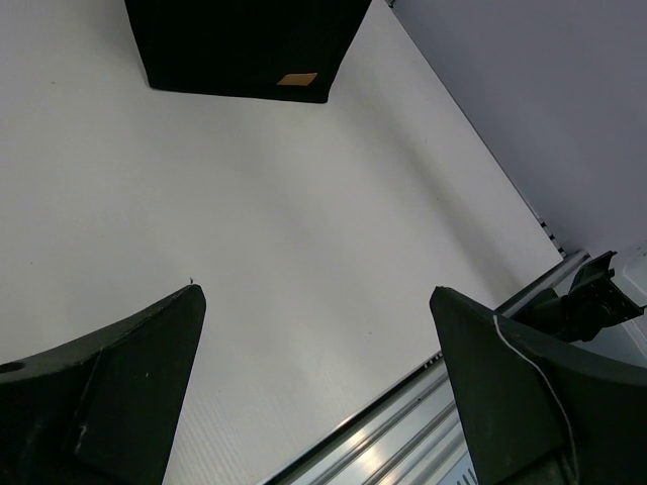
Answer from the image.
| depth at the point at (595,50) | 0.688 metres |
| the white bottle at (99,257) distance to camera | no white bottle in this image |
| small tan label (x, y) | (297,79) |
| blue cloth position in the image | no blue cloth in this image |
